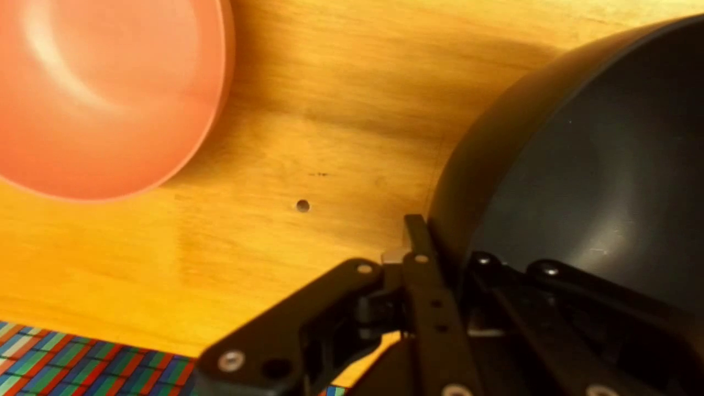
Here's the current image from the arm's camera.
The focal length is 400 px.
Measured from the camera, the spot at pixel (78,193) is 21.8cm away.
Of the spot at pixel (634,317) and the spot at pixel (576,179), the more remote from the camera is the spot at pixel (576,179).
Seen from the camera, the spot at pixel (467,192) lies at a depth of 12.7cm.
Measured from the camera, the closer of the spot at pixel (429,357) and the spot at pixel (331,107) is the spot at pixel (429,357).
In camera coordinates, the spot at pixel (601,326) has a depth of 10.6cm.
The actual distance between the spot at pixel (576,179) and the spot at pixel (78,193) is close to 25.8cm.
